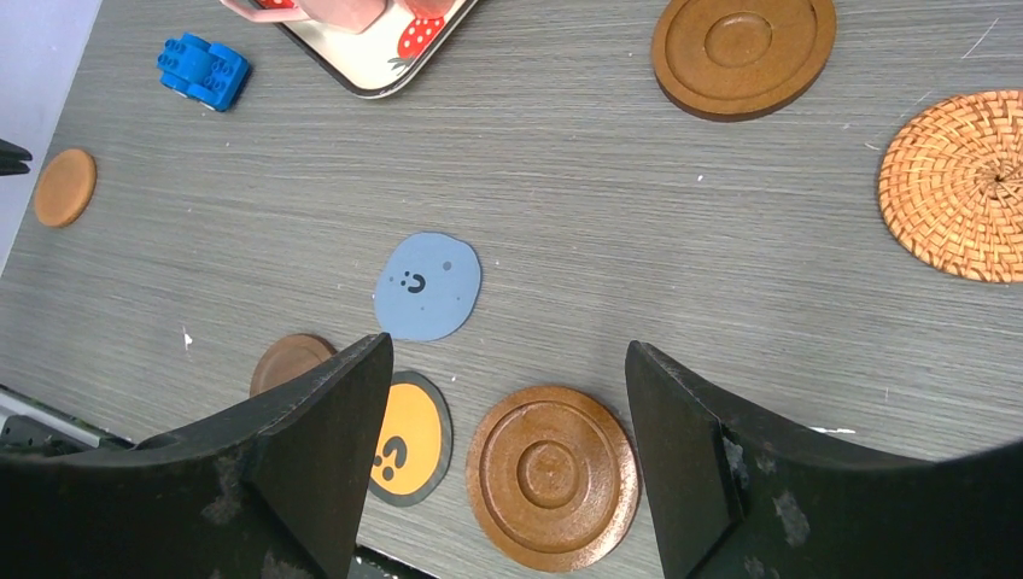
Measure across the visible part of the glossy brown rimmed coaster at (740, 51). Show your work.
Physical span ≈ 10.3 cm
Opposite edges: (653, 60), (825, 60)
Span in pixels = 825 − 653 = 172 px
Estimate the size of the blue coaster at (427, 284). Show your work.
Physical span ≈ 8.1 cm
Opposite edges: (428, 233), (428, 340)
Span in pixels = 340 − 233 = 107 px
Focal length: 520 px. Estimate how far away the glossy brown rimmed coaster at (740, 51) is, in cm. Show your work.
Depth = focal length × physical span ÷ span in pixels = 520 × 10.3 ÷ 172 = 31.1 cm
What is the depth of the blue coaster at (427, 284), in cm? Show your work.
Depth = focal length × physical span ÷ span in pixels = 520 × 8.1 ÷ 107 = 39.4 cm
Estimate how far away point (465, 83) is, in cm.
41.1
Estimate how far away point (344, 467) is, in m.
0.11
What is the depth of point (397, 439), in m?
0.37
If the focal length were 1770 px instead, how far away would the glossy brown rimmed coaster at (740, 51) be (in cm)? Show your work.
Depth = focal length × physical span ÷ span in pixels = 1770 × 10.3 ÷ 172 = 106.0 cm
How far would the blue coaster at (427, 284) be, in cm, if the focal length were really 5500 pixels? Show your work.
Depth = focal length × physical span ÷ span in pixels = 5500 × 8.1 ÷ 107 = 416.4 cm
